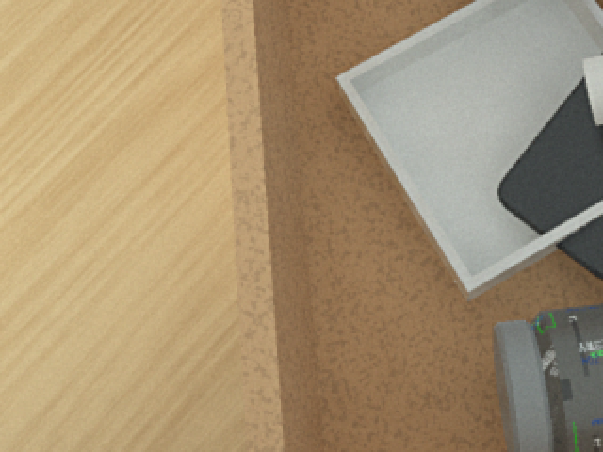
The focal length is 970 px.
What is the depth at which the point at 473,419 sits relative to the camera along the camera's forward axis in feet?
1.432

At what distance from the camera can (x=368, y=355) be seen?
0.451 meters

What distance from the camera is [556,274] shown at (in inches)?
17.65

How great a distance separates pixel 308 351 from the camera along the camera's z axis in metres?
0.425

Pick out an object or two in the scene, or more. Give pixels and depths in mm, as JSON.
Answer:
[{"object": "tray", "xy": [479, 115], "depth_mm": 472}]

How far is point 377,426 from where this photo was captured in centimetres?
44.2

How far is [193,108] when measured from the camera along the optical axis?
1.646 ft
